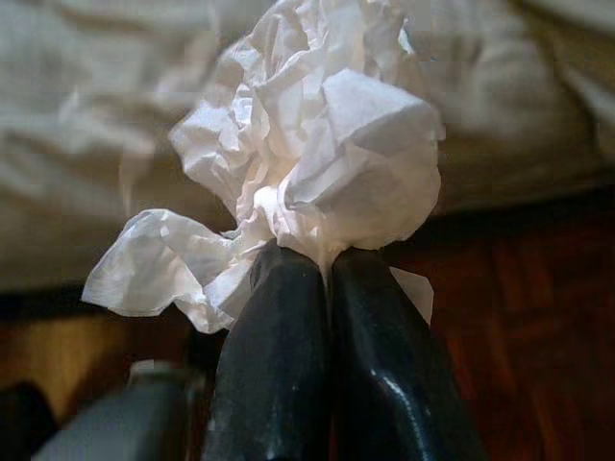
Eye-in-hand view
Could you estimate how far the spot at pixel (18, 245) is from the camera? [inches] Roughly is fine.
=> 10 in from the camera.
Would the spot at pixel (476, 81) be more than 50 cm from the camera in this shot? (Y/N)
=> N
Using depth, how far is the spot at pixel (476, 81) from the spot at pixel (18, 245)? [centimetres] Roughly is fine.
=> Approximately 34 cm.
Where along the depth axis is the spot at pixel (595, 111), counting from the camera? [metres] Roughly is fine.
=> Estimated at 0.26 m.
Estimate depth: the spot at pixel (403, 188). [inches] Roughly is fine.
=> I'd estimate 3 in.
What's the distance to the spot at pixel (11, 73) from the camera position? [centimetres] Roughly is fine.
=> Roughly 24 cm from the viewpoint.
